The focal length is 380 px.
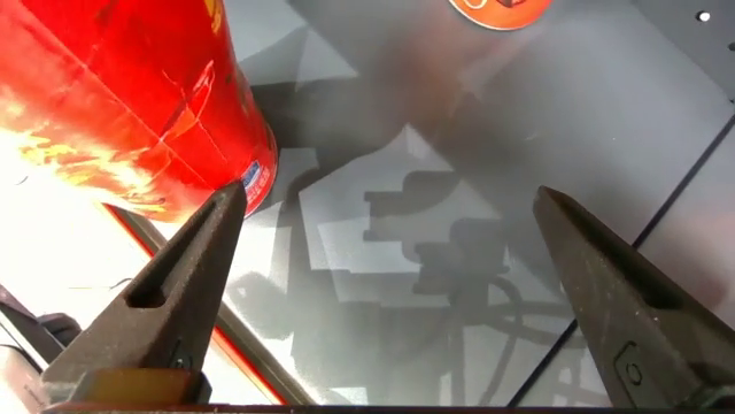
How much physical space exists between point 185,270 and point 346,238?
105 millimetres

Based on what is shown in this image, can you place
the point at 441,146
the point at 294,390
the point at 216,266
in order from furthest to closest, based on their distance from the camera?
the point at 441,146 > the point at 294,390 > the point at 216,266

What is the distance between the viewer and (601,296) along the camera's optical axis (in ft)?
0.286

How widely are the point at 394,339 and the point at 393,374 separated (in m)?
0.015

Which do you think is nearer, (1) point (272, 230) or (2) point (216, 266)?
(2) point (216, 266)

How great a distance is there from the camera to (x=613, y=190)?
0.688ft

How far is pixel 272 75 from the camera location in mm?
201

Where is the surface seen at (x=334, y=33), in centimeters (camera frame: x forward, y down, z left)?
(21.2, -9.8, 1.8)

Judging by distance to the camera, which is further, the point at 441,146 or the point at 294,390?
the point at 441,146

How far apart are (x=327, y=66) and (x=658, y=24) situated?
20.6 centimetres

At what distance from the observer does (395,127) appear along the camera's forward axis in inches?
7.96

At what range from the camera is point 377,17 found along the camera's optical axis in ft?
0.717

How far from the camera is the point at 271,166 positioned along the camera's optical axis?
17.2cm

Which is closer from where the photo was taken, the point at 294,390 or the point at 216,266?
the point at 216,266

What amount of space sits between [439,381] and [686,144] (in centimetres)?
19.9

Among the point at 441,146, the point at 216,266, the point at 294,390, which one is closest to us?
the point at 216,266

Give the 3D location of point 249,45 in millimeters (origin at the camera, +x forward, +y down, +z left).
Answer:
(204, -88, 63)

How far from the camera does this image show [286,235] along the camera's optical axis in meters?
0.179

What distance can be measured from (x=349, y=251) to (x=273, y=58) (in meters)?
0.113

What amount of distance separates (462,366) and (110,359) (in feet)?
0.494

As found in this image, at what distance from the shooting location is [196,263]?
8.5cm

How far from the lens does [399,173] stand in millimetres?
196

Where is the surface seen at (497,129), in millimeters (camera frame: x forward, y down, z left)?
(210, -43, -74)
